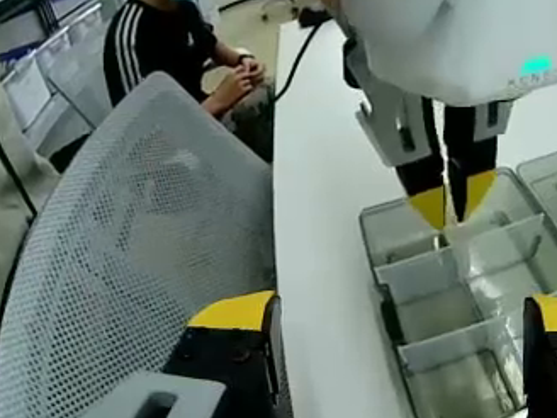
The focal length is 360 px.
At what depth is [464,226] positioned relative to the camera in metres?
0.253

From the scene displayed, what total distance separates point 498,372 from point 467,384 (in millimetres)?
21

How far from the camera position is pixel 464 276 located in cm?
22.3

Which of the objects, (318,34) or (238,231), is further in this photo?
(318,34)

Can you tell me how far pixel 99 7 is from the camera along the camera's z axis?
5.675ft

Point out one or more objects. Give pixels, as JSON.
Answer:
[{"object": "clear box", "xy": [472, 321]}]

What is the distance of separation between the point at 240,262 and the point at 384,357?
6.12 inches

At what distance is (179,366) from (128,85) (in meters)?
0.795

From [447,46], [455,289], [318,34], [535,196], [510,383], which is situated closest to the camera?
[447,46]

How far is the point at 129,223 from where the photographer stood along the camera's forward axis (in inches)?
10.59

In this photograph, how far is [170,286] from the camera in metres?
0.274

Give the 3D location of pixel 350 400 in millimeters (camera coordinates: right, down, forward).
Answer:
(37, 127, 209)

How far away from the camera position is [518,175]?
0.209m

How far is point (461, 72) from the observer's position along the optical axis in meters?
0.076

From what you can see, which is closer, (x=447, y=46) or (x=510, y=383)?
(x=447, y=46)

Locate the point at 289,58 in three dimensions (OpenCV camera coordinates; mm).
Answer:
(11, -257, 586)

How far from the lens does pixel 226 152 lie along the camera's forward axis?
363 millimetres

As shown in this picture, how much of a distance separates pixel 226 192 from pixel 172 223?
7.1cm
